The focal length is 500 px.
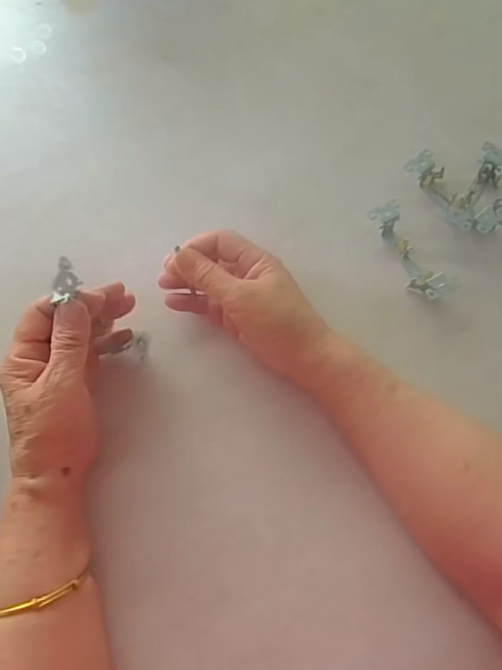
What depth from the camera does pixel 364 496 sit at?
14.56 inches

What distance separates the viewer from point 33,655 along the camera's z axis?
0.31 metres

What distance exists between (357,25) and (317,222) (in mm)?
284

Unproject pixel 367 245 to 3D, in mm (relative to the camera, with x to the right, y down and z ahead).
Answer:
(111, -85, 466)

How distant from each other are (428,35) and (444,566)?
1.929ft

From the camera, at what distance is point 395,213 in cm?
45.4

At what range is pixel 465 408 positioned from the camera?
0.42 metres

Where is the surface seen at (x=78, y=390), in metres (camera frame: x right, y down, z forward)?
(-0.121, 0.039, 0.360)

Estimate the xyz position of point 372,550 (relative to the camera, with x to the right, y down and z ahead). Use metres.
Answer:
(0.091, 0.161, 0.361)

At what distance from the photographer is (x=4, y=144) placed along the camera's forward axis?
53.7 cm

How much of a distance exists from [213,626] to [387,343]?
10.42 inches

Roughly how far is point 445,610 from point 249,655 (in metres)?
0.14

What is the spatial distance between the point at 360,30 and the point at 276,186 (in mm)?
249

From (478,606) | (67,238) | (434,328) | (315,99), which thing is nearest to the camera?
(478,606)

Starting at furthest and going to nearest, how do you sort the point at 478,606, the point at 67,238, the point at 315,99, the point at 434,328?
1. the point at 315,99
2. the point at 67,238
3. the point at 434,328
4. the point at 478,606

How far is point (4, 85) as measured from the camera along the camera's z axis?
0.57 metres

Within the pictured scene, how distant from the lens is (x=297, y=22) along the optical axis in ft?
1.93

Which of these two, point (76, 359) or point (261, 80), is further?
point (261, 80)

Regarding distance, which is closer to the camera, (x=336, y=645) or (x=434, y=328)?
(x=336, y=645)

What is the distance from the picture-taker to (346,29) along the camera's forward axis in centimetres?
58.5

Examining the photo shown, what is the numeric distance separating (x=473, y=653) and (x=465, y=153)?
1.500 ft

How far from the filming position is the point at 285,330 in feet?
1.17

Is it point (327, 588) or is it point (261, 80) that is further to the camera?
point (261, 80)
